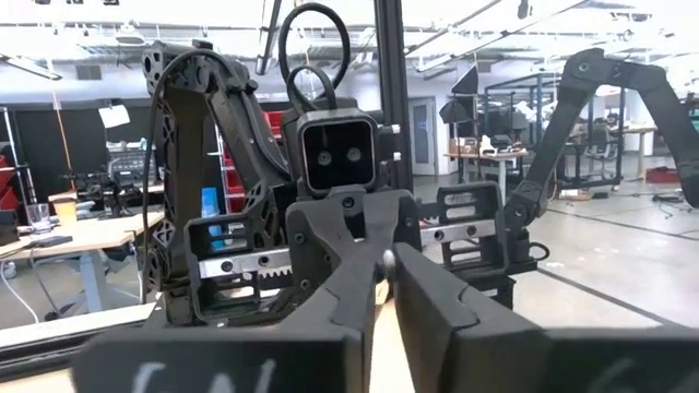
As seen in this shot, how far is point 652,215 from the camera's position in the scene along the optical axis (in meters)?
3.809

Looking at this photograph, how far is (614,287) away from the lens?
2271 mm

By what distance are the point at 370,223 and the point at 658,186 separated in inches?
227.87

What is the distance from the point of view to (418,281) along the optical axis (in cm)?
7.9

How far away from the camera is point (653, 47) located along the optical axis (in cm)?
425.6

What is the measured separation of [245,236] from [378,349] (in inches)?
12.68

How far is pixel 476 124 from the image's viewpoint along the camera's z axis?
13.574ft

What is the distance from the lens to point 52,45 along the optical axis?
3811mm

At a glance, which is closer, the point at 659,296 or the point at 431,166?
the point at 659,296

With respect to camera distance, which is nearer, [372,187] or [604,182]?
[372,187]

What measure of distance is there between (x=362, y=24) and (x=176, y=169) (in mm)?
4321

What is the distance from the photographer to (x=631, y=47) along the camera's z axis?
4.323 m

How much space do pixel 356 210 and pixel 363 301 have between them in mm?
115

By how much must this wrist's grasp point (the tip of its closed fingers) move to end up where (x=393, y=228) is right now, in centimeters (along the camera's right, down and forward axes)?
(1.0, -0.5, 6.0)

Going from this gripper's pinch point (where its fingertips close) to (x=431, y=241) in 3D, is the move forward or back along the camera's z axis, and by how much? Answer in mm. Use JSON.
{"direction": "forward", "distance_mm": 96}

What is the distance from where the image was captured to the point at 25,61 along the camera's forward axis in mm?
3737

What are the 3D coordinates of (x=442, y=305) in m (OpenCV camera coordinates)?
(0.017, 0.020, 0.068)

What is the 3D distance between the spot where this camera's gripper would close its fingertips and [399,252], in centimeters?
1.3

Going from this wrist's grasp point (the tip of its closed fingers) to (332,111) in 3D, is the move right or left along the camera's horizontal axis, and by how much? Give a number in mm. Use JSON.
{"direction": "left", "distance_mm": 22}

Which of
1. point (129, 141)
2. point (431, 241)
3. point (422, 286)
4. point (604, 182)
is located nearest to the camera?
point (422, 286)

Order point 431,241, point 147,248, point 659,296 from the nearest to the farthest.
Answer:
point 431,241
point 147,248
point 659,296

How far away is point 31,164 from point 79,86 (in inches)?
38.92

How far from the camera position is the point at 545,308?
2.081m

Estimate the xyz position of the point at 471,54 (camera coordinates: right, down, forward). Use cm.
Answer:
(149.2, -183.1, 441.4)

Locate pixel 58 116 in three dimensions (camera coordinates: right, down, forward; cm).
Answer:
(-301.6, -86.1, 359.3)

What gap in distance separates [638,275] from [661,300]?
0.383 metres

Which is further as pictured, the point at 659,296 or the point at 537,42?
the point at 537,42
